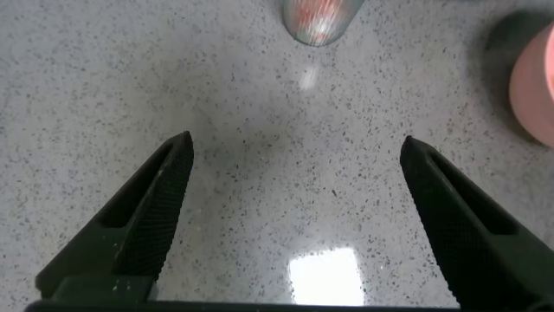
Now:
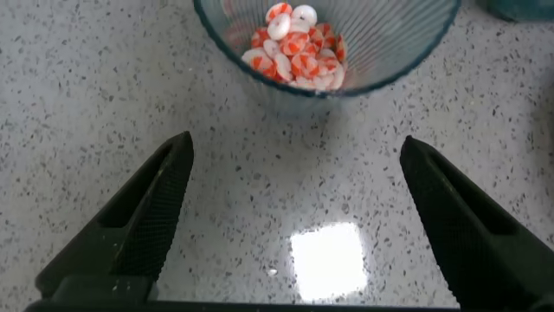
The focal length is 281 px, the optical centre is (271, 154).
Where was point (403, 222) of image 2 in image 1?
[387, 117]
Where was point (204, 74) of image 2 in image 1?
[260, 19]
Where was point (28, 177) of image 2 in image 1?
[142, 76]
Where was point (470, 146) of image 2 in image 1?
[429, 71]
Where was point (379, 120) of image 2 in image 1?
[370, 52]
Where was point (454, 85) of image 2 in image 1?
[417, 33]
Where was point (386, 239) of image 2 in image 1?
[376, 127]
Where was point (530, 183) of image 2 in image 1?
[470, 96]
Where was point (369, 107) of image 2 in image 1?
[363, 44]
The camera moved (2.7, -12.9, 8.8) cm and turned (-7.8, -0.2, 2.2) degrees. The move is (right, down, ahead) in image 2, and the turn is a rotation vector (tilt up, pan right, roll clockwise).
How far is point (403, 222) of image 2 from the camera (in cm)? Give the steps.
Same point in image 1: (387, 117)
Lens distortion: small
Corrected for the turn = (387, 117) rotated by (7.8, 0.2, -2.2) degrees = (389, 72)
Disparity in y = 72 − 222 = -150 px
Pixels from centre = 72 − 154 = -82 px
Depth = (focal length × move down − pixels from centre × move ahead) ÷ disparity = (281 × (-12.9) − (-82) × 8.8) ÷ (-150) = (-3624.9 − (-721.6)) ÷ (-150) = -2903.3 ÷ (-150) = 19.4 cm
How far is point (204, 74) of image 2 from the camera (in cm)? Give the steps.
Same point in image 1: (260, 19)
Lens distortion: small
Corrected for the turn = (260, 19) rotated by (7.8, 0.2, -2.2) degrees = (254, -31)
Disparity in y = -31 − 74 = -105 px
Pixels from centre = -31 − 154 = -185 px
Depth = (focal length × move down − pixels from centre × move ahead) ÷ disparity = (281 × (-12.9) − (-185) × 8.8) ÷ (-105) = (-3624.9 − (-1628)) ÷ (-105) = -1996.9 ÷ (-105) = 19.0 cm
